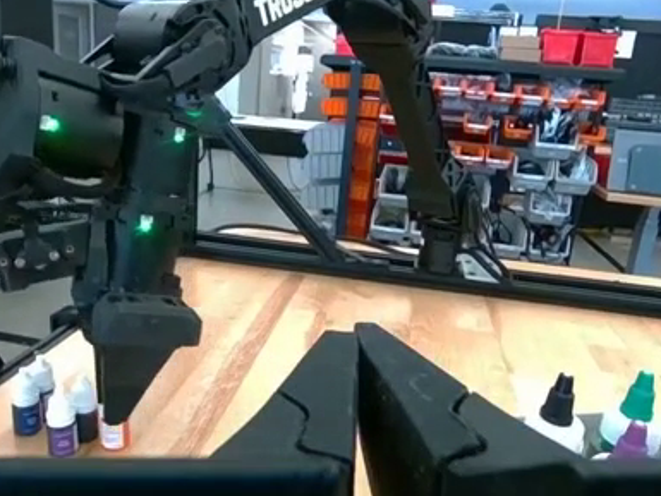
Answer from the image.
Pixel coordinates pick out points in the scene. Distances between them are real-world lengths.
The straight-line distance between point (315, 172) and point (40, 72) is 264cm.
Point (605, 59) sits 216cm from the camera.
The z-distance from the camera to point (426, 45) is 55cm.
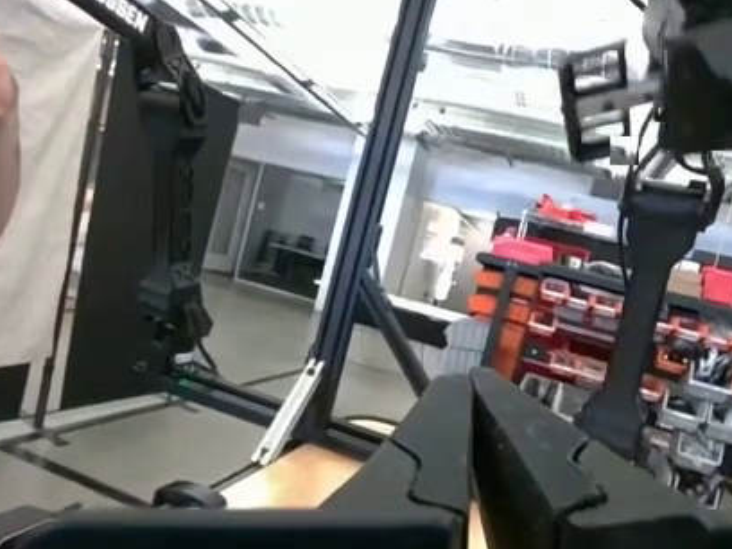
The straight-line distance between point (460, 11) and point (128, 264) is 263cm.
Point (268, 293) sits 486cm from the camera.
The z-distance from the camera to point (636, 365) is 63cm.
